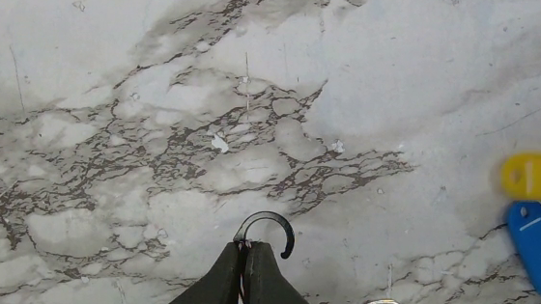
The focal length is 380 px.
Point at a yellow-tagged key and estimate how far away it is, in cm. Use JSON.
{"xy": [533, 176], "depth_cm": 17.0}
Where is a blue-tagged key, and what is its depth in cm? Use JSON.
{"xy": [533, 234], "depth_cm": 17.2}
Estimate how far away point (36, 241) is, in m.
0.180
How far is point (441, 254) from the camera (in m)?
0.178
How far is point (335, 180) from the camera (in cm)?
17.8
